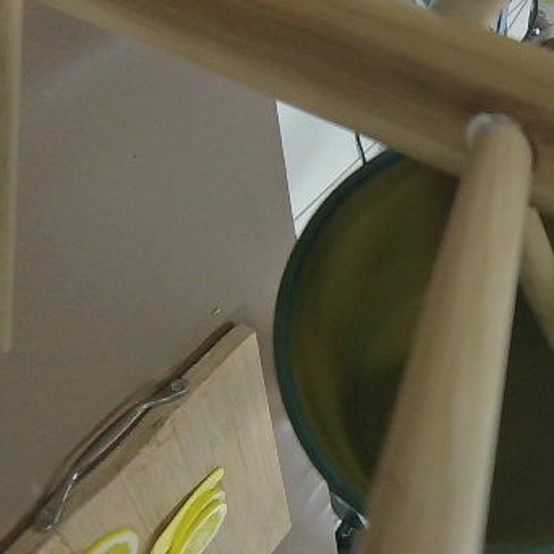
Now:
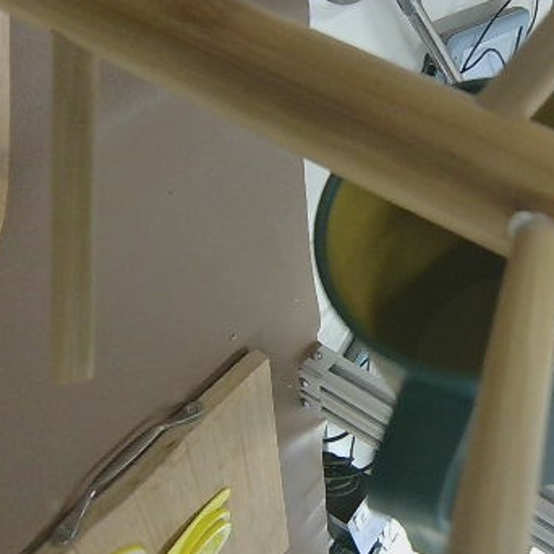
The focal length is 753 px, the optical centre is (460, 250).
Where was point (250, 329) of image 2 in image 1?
[234, 303]
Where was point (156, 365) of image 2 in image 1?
[134, 341]
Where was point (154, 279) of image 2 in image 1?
[125, 249]
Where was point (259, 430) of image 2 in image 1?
[251, 407]
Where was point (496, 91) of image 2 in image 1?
moved
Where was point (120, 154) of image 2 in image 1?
[75, 113]
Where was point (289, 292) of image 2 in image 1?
[273, 263]
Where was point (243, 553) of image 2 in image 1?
[243, 534]
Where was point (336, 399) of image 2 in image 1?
hidden
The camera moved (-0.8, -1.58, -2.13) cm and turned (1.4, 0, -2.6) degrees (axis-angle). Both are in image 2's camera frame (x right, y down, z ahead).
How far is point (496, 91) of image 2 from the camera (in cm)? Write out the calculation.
In image 1: it moved, so can't triangulate
Depth ≈ 13.6 cm
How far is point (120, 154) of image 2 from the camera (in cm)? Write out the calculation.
In image 1: (75, 113)
Lens distortion: small
Without the rotation = (75, 113) rotated by (-1.4, 0, 2.6) degrees = (83, 115)
Disparity in y = 115 − 154 = -39 px
Pixels from centre = 115 − 250 = -135 px
Depth = (focal length × move down − pixels from centre × move ahead) / disparity = (753 × (-1.58) − (-135) × (-2.13)) / (-39) = (-1189.74 − 287.55) / (-39) = -1477.29 / (-39) = 37.9 cm
